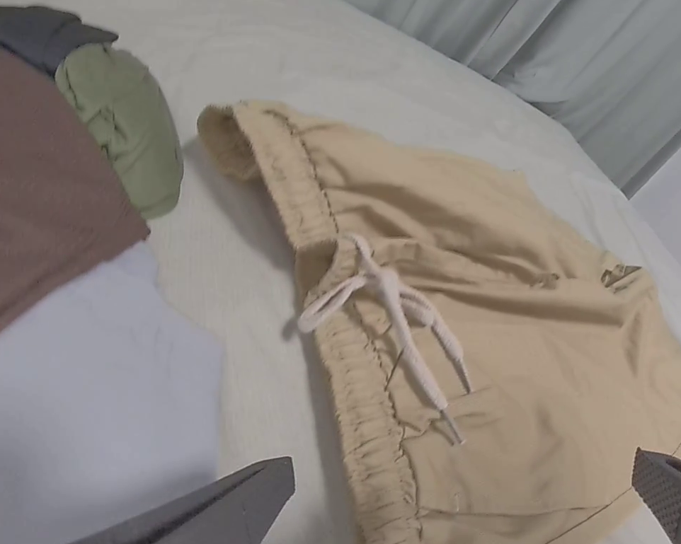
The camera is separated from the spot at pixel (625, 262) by 50.5 cm.
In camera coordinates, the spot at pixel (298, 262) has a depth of 21.5 cm.
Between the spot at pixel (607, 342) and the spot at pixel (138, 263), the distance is 38.2 cm.
